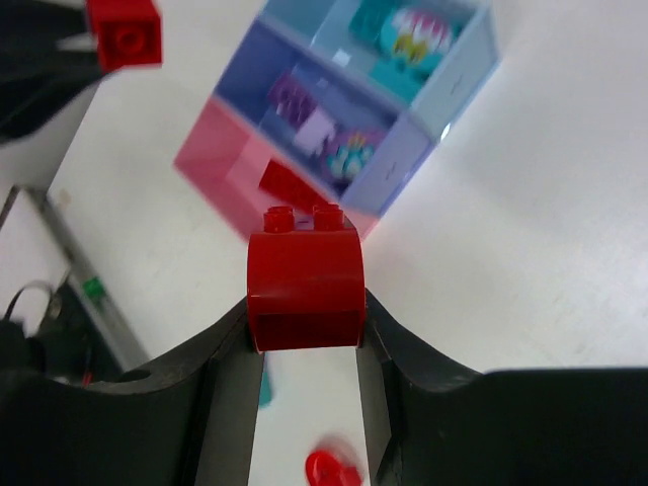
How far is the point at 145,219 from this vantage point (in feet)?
1.590

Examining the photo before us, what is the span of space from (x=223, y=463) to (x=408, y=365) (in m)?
0.044

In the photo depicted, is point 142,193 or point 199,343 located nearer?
point 199,343

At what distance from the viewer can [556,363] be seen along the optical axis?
0.883ft

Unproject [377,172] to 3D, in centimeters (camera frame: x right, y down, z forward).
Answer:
(3.5, -5.0, 27.6)

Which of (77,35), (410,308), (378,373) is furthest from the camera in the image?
(410,308)

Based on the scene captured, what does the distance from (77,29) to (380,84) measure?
0.658ft

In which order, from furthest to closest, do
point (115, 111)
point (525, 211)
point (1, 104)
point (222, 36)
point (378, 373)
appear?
point (115, 111), point (222, 36), point (525, 211), point (1, 104), point (378, 373)

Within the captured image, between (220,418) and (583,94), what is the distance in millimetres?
307

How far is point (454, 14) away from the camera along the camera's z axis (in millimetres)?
268

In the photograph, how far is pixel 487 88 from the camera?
0.986 ft

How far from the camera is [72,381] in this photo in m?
0.497

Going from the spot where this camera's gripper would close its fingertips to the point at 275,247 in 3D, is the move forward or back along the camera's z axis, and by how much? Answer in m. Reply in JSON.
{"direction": "back", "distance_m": 0.032}

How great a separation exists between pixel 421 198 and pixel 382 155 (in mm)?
72

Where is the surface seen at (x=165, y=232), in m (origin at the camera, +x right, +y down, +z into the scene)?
(-0.187, -0.016, 0.465)

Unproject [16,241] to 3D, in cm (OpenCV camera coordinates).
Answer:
(-49.4, -0.7, 63.1)

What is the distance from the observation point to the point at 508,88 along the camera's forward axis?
0.293 metres

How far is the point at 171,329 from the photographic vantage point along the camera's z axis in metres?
0.452

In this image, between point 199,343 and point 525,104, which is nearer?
point 199,343

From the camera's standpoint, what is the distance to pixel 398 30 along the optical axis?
0.986 feet

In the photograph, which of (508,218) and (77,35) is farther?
(508,218)

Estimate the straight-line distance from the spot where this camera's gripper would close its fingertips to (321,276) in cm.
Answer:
3.9

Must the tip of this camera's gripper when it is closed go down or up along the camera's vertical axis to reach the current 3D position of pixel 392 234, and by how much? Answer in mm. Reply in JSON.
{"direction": "up", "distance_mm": 29}

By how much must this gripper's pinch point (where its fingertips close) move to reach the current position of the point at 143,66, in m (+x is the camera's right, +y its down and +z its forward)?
(-0.097, -0.119, 0.072)

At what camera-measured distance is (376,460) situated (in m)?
0.087

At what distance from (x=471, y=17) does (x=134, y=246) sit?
0.432 metres

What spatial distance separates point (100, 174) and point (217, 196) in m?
0.278
